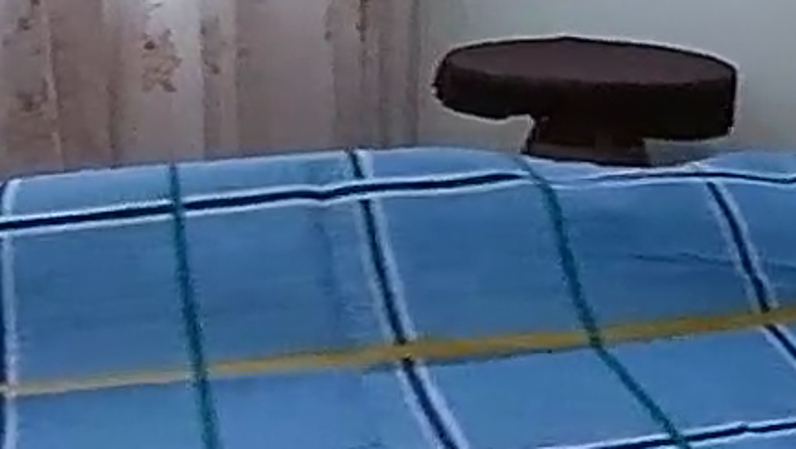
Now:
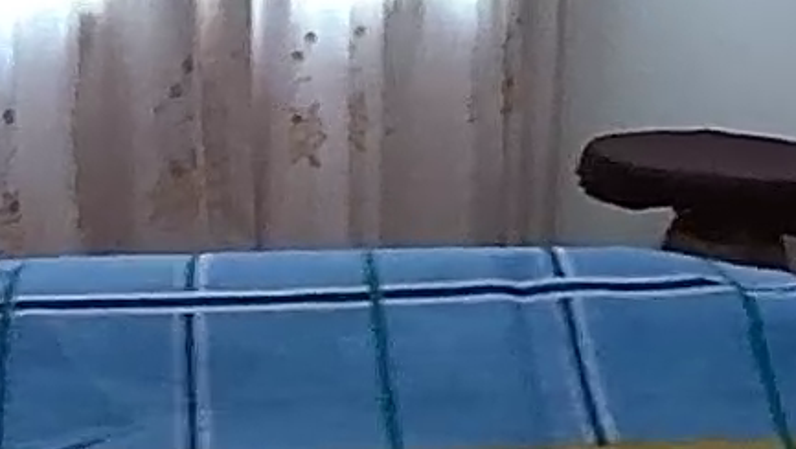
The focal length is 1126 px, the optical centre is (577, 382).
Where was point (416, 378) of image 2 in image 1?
[216, 288]
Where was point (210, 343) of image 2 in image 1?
[17, 266]
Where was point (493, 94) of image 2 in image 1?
[349, 11]
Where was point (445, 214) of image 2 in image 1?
[305, 132]
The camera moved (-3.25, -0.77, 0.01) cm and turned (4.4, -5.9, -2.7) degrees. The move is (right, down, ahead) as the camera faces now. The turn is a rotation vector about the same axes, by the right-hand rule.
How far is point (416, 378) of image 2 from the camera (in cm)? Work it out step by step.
Same point in image 1: (216, 288)
Lens distortion: too large to triangulate
Depth: about 43.7 cm
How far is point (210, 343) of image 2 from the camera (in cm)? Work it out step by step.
Same point in image 1: (17, 266)
Lens distortion: too large to triangulate
Depth: about 42.9 cm
